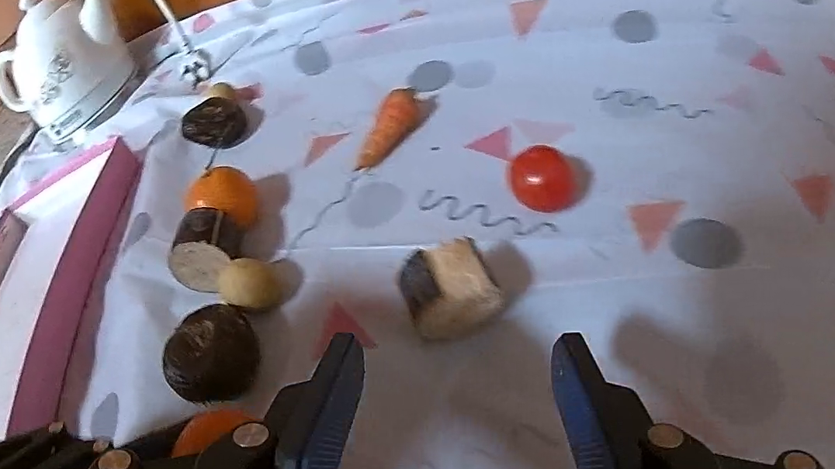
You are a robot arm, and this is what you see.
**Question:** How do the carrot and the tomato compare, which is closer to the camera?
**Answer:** the tomato

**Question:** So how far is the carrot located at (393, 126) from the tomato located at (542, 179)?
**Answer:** 0.102 m

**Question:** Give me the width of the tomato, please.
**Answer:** 0.030 m

